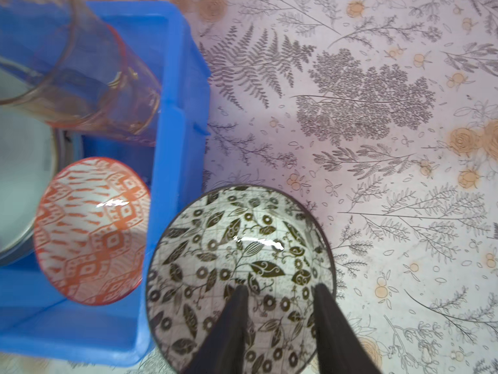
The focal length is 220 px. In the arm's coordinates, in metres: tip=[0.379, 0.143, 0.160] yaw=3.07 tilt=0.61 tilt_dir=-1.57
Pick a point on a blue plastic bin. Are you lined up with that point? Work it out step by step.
Blue plastic bin: at (24, 319)
Spot straight below the gripper: (283, 255)
Offset right in the picture ≈ -0.197 m
Offset up in the picture ≈ -0.041 m
Picture right, in the arm's axes = (cos(yaw), sin(yaw)) = (cos(3.07), sin(3.07)) = (-0.997, 0.072)
Picture up, in the arm's axes = (-sin(yaw), cos(yaw)) = (-0.072, -0.997)
Move = offset right × picture right + offset up × picture up = -0.197 × (-0.997, 0.072) + (-0.041) × (-0.072, -0.997) = (0.199, 0.027) m
Goal = tip + move = (0.379, 0.143) + (0.199, 0.027) = (0.578, 0.170) m
Length of the move = √(0.199² + 0.027²) = 0.201 m
Lined up (within 0.02 m)? 0.201 ≥ 0.02, so no
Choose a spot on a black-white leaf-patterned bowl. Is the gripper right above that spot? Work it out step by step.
Black-white leaf-patterned bowl: at (246, 237)
Spot straight below the gripper: (283, 255)
Offset right in the picture ≈ -0.031 m
Offset up in the picture ≈ 0.013 m
Picture right, in the arm's axes = (cos(yaw), sin(yaw)) = (cos(3.07), sin(3.07)) = (-0.997, 0.072)
Picture up, in the arm's axes = (-sin(yaw), cos(yaw)) = (-0.072, -0.997)
Move = offset right × picture right + offset up × picture up = -0.031 × (-0.997, 0.072) + 0.013 × (-0.072, -0.997) = (0.030, -0.015) m
Goal = tip + move = (0.379, 0.143) + (0.030, -0.015) = (0.409, 0.128) m
Length of the move = √(0.030² + (-0.015)²) = 0.034 m
Lined up (within 0.02 m)? 0.034 ≥ 0.02, so no
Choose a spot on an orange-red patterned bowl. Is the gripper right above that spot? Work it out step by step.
Orange-red patterned bowl: at (92, 221)
Spot straight below the gripper: (283, 255)
Offset right in the picture ≈ -0.199 m
Offset up in the picture ≈ 0.024 m
Picture right, in the arm's axes = (cos(yaw), sin(yaw)) = (cos(3.07), sin(3.07)) = (-0.997, 0.072)
Picture up, in the arm's axes = (-sin(yaw), cos(yaw)) = (-0.072, -0.997)
Move = offset right × picture right + offset up × picture up = -0.199 × (-0.997, 0.072) + 0.024 × (-0.072, -0.997) = (0.197, -0.038) m
Goal = tip + move = (0.379, 0.143) + (0.197, -0.038) = (0.576, 0.105) m
Length of the move = √(0.197² + (-0.038)²) = 0.201 m
Lined up (within 0.02 m)? 0.201 ≥ 0.02, so no
